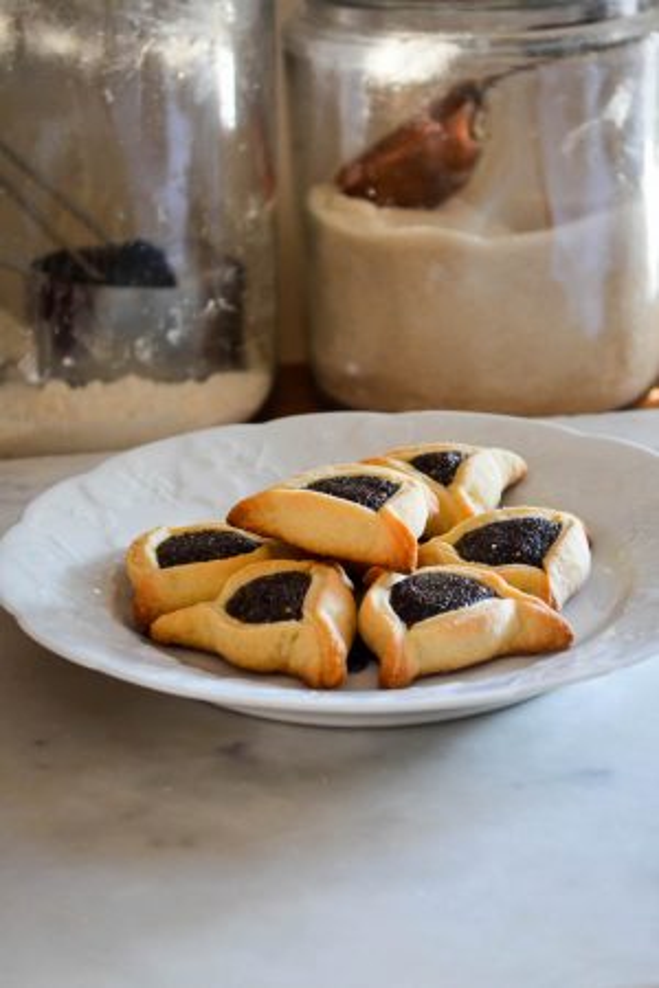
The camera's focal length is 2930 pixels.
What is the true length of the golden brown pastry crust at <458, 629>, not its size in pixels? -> 0.069 m
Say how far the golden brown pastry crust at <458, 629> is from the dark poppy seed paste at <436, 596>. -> 0.021 m
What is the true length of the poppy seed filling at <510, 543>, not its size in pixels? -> 0.038 m
